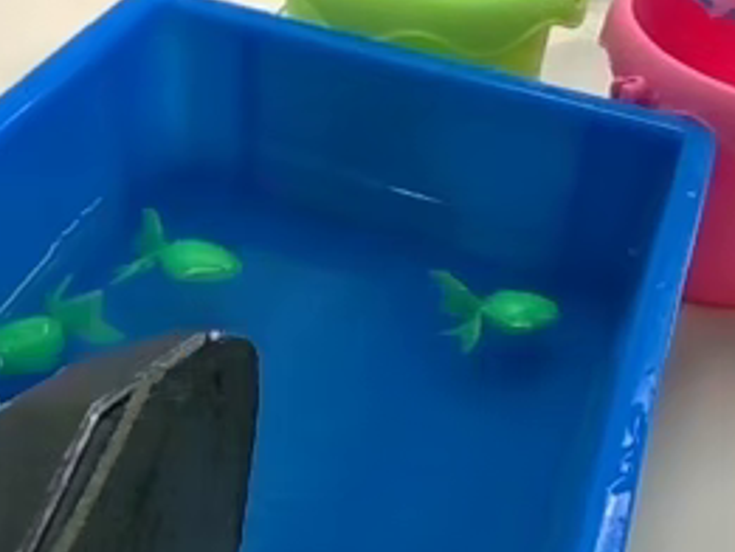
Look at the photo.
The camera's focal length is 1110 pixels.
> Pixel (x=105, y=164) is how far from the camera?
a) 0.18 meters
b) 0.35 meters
b)
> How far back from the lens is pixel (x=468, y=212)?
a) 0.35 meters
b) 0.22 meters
a)
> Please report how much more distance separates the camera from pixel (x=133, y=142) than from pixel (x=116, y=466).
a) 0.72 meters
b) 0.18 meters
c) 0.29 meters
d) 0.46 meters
c)
